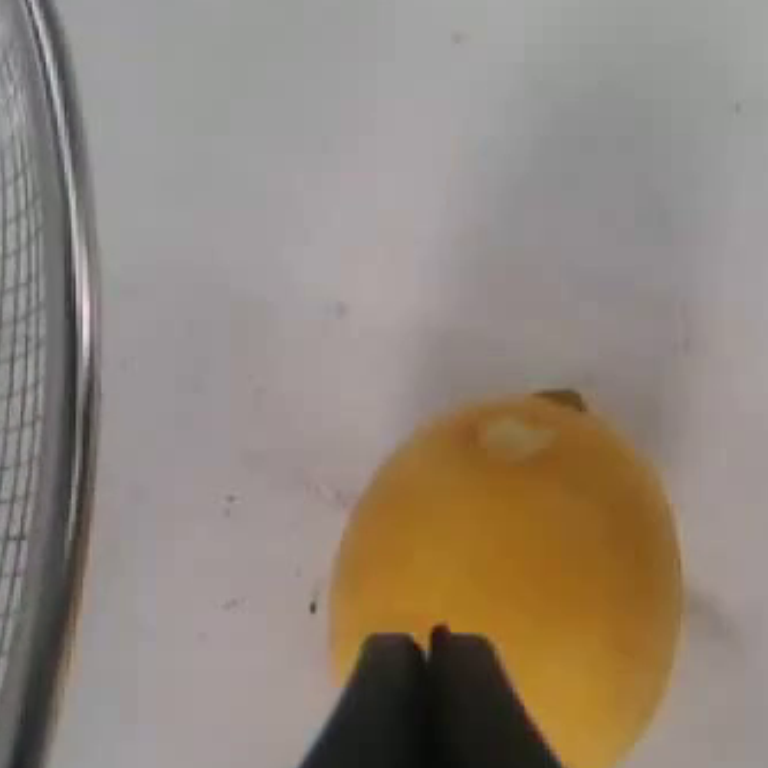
Compared with the jaws, the lemon at (516, 548) is off to the right.
The image puts the lemon at (516, 548) at a depth of 6 inches.
